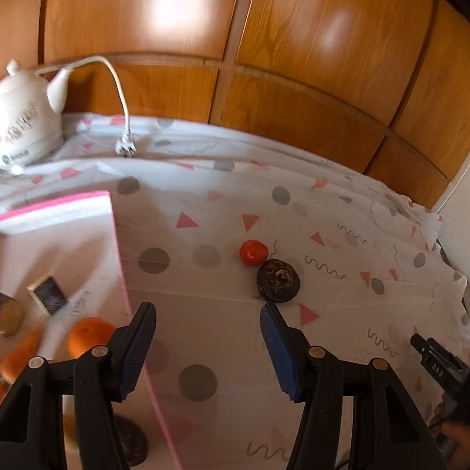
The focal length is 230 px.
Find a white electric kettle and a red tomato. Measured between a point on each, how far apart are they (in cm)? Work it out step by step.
White electric kettle: at (31, 135), depth ≈ 24.5 cm
Red tomato: at (253, 252), depth ≈ 22.7 cm
Difference across the image ≈ 37.1 cm
Depth difference = 24.5 − 22.7 = 1.8 cm
Straight-line distance = √(difference across the image² + depth difference²) = √(37.1² + 1.8²) = 37.1 cm
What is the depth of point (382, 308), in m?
0.23
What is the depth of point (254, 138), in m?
0.39
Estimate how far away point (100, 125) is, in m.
0.35
